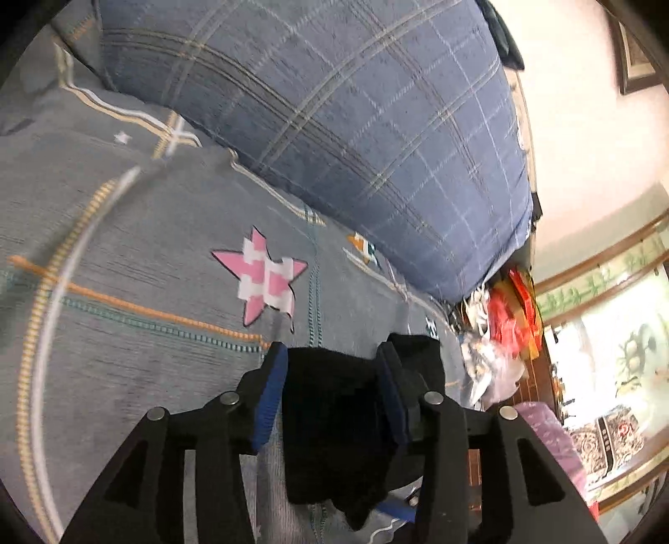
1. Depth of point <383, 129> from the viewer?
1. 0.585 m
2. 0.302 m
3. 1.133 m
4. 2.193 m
2
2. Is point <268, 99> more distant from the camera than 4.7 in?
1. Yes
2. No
1
